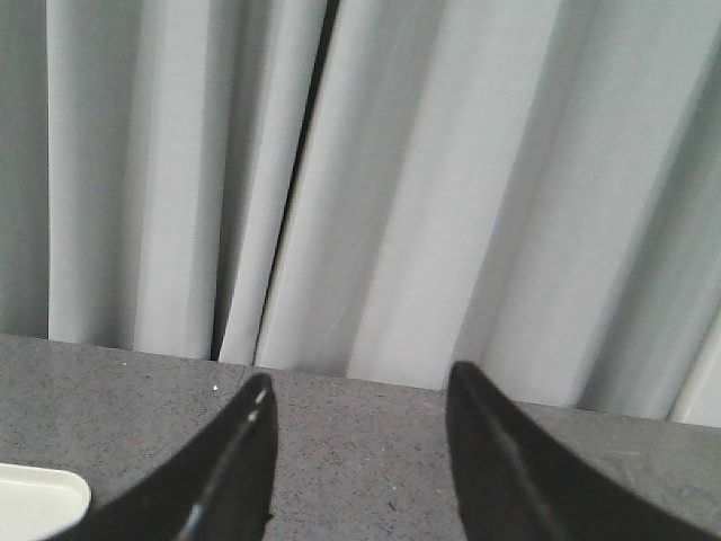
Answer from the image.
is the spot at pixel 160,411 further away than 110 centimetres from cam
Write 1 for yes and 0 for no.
0
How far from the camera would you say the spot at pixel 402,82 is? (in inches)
The camera is 23.1 inches from the spot at pixel 402,82.
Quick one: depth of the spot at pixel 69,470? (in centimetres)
Close to 48.1 centimetres.
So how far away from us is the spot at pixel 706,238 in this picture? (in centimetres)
It's roughly 64.4 centimetres from the lens.
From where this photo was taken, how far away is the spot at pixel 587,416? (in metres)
Roughly 0.697 metres.
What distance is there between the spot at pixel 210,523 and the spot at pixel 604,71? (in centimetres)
I get 62.8 centimetres.
